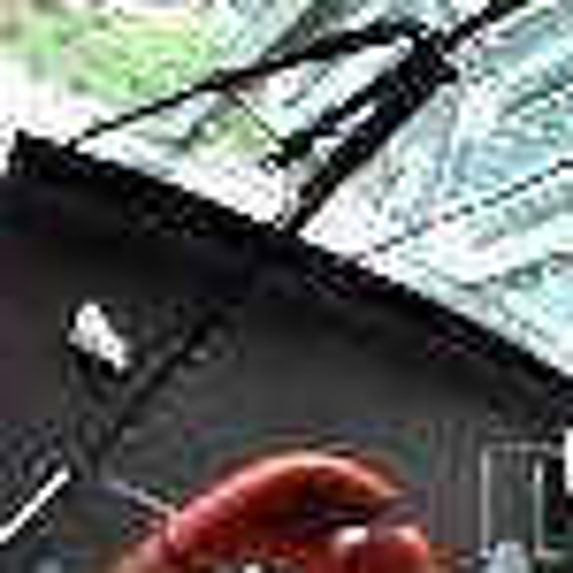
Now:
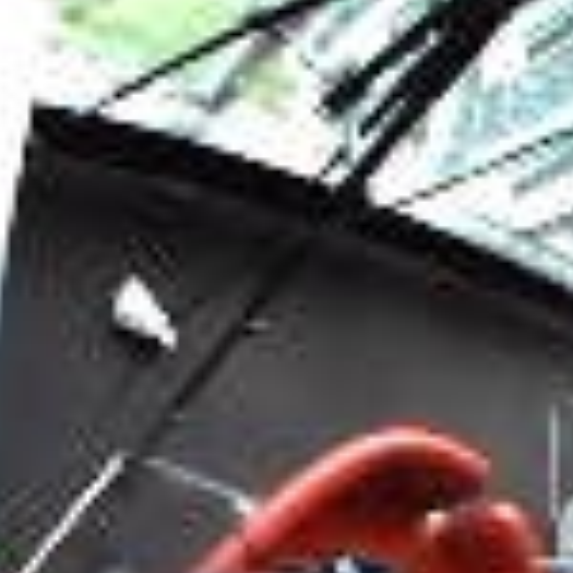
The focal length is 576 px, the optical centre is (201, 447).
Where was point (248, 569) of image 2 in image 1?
[165, 566]
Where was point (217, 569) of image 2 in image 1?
[137, 563]
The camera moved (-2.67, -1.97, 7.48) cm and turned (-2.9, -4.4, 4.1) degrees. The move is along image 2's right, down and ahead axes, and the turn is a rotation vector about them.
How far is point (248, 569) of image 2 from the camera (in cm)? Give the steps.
Match in image 1: (165, 566)
Lens distortion: small
Without the rotation = (165, 566) rotated by (2.9, 4.4, -4.1) degrees = (217, 536)
Disparity in y = 536 - 569 = -33 px
Pixels from centre = 536 - 447 = 89 px
Depth = (focal length · move down - pixels from centre · move ahead) / disparity = (576 · (-1.97) - 89 · 7.48) / (-33) = (-1134.72 - 665.72) / (-33) = -1800.44 / (-33) = 54.6 cm
